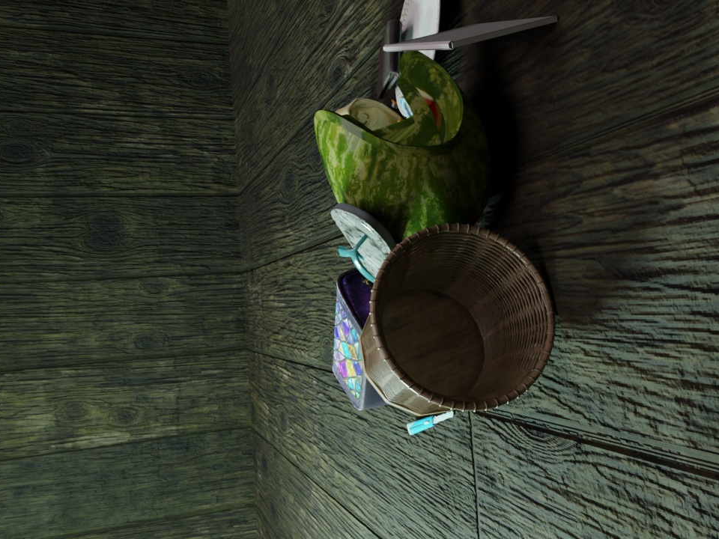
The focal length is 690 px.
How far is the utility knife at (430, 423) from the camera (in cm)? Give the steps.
Edges: (407, 430), (453, 414)
Actual size across the view: about 8.5 cm
Apparent size = sqrt((453 - 407)^2 + (430 - 414)^2) = 49 px
Distance from the camera = focal length * actual size / apparent size = 690 * 8.5 / 49 = 119.7 cm
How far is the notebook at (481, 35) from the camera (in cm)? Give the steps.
Edges: (394, 51), (554, 16)
Actual size across the view: about 20.8 cm
Apparent size = sqrt((554 - 394)^2 + (51 - 16)^2) = 164 px
Distance from the camera = focal length * actual size / apparent size = 690 * 20.8 / 164 = 87.5 cm
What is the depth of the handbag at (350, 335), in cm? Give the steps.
Edges: (345, 271), (363, 410)
Actual size across the view: about 25.3 cm
Apparent size = sqrt((363 - 345)^2 + (410 - 271)^2) = 140 px
Distance from the camera = focal length * actual size / apparent size = 690 * 25.3 / 140 = 124.7 cm
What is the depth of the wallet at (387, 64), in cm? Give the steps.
Edges: (392, 19), (383, 99)
Actual size across the view: about 14.1 cm
Apparent size = sqrt((392 - 383)^2 + (99 - 19)^2) = 81 px
Distance from the camera = focal length * actual size / apparent size = 690 * 14.1 / 81 = 120.1 cm
